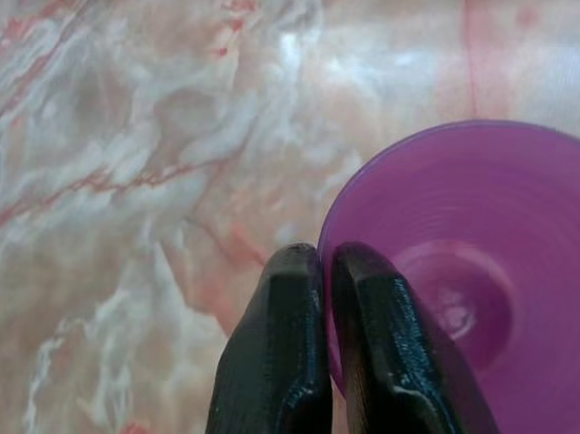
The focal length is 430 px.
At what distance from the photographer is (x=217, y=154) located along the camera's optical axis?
0.266 meters

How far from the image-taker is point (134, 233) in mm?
277

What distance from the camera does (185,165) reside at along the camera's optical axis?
27.7 cm

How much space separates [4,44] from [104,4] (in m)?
0.195

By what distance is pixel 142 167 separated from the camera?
29.9 cm

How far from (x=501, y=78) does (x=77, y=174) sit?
30.3cm

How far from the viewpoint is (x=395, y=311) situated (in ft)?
0.224

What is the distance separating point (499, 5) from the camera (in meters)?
0.209

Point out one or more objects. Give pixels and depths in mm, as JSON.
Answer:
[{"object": "cup", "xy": [476, 304], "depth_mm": 151}]

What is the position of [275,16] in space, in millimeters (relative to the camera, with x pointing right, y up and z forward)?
(-10, 135, 288)

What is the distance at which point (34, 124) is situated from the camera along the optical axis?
16.07 inches

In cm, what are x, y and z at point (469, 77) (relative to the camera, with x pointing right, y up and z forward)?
(8.5, 6.6, 20.3)

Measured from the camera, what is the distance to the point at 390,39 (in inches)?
9.21

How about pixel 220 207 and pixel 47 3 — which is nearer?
pixel 220 207

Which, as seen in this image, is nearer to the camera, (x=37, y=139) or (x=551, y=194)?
(x=551, y=194)

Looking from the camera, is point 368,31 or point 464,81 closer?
point 464,81

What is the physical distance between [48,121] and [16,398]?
0.245m

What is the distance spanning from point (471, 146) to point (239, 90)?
0.194 metres
